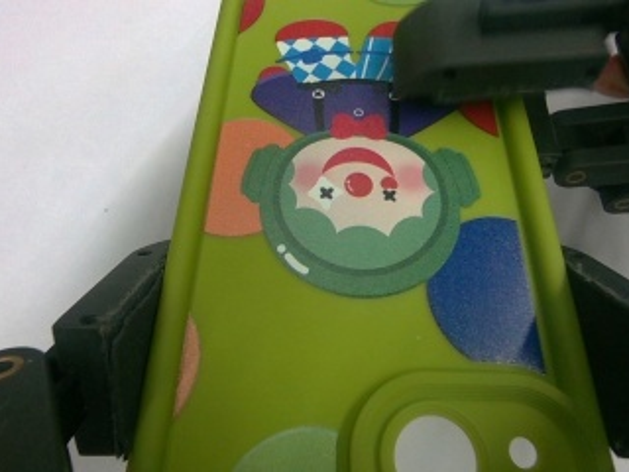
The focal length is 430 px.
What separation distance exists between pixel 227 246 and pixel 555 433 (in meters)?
0.060

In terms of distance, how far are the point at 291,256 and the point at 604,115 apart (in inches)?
3.96

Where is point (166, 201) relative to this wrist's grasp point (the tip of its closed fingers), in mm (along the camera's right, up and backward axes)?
(-70, 22, -61)

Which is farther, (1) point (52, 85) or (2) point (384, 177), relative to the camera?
(1) point (52, 85)

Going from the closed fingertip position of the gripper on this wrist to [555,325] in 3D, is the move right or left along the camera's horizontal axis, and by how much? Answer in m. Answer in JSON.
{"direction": "right", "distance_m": 0.030}

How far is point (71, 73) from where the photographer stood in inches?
7.77

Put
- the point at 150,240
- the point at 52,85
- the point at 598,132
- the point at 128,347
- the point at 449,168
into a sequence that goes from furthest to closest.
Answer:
the point at 52,85, the point at 150,240, the point at 598,132, the point at 449,168, the point at 128,347

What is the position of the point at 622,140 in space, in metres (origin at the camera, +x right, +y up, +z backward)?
(0.083, 0.026, -0.115)

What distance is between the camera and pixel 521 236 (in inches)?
3.03

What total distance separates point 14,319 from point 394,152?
0.483 feet

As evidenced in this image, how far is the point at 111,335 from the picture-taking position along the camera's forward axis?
0.185 feet

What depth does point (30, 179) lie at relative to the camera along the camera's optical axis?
0.173m

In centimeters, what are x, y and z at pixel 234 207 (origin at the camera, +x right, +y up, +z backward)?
(-1.5, 0.5, -7.9)

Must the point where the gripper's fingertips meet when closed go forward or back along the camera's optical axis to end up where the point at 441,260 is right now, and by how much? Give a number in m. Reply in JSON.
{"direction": "back", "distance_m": 0.039}

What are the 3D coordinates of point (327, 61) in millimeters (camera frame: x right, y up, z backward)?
(3, 38, -94)

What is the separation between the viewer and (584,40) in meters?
0.073

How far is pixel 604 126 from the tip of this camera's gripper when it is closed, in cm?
8.0

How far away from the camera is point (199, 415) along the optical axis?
0.065 meters

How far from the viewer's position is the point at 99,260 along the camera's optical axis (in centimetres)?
16.2

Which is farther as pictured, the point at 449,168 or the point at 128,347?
the point at 449,168

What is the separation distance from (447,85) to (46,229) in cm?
15.7

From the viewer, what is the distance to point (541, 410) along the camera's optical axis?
6.3 centimetres

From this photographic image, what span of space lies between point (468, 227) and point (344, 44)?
0.051 m

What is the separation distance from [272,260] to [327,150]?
25 millimetres

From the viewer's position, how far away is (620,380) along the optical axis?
0.211ft

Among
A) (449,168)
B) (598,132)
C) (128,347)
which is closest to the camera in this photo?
(128,347)

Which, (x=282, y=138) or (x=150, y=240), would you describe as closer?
(x=282, y=138)
